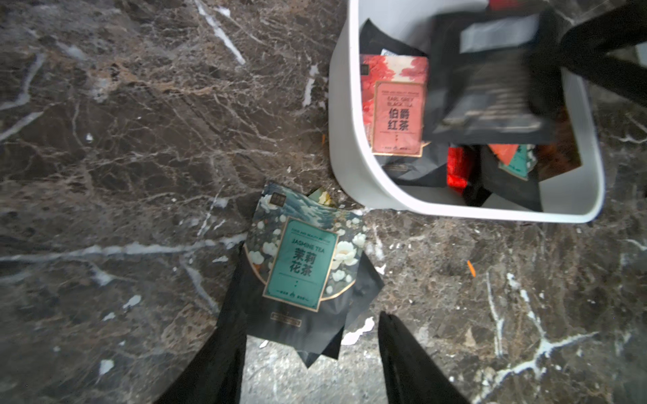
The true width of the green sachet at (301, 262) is 3.0 in.
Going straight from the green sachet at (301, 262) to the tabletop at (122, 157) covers 4.9 in.
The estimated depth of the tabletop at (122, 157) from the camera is 5.4 in.
